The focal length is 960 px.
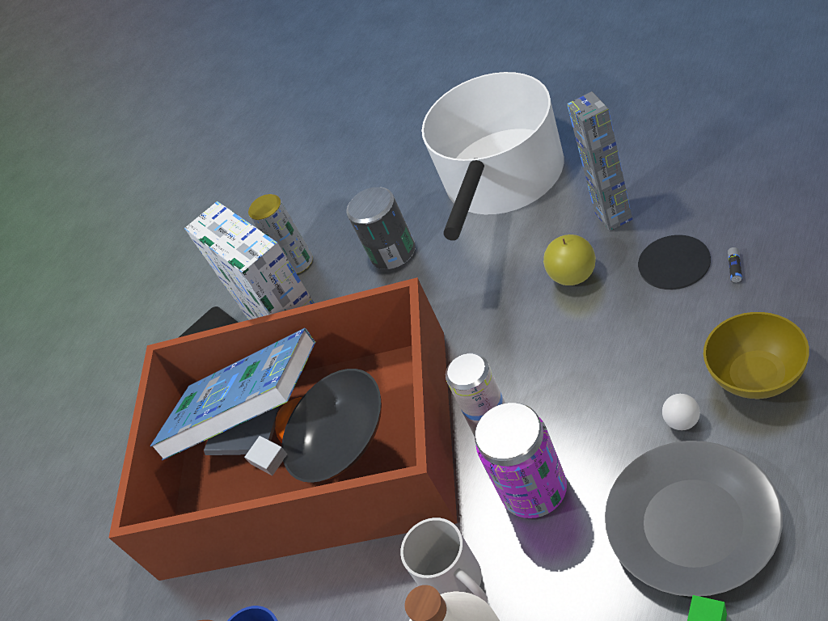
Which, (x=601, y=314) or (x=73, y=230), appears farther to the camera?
(x=73, y=230)

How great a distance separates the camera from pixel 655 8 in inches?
66.07

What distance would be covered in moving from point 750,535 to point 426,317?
477mm

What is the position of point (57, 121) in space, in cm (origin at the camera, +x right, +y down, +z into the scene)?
(-77.8, -41.2, 210.4)

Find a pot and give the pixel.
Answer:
(488,130)

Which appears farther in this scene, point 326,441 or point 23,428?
point 23,428

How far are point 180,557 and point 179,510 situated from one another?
0.368 feet

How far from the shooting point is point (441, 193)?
154.5cm

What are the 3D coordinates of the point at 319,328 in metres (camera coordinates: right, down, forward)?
(-0.129, 0.025, 1.320)

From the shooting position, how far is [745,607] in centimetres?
98.4

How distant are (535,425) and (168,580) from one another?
532mm

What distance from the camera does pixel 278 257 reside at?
50.41 inches

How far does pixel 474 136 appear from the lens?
62.52 inches

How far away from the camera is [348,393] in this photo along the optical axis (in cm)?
122.8

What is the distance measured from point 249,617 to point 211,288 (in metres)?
0.649

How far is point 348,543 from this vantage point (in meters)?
1.182

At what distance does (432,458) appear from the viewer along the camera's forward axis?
43.61 inches

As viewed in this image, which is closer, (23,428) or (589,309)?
(589,309)

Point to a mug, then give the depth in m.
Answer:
(437, 555), 1.128 m
